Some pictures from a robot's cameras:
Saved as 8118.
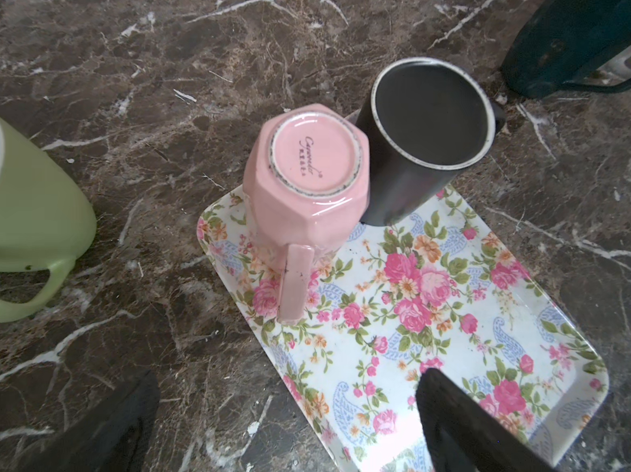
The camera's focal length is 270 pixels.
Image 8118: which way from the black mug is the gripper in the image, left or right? left
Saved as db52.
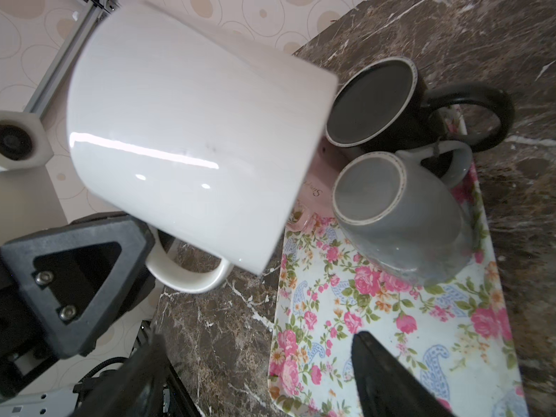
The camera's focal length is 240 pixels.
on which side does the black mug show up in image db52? right
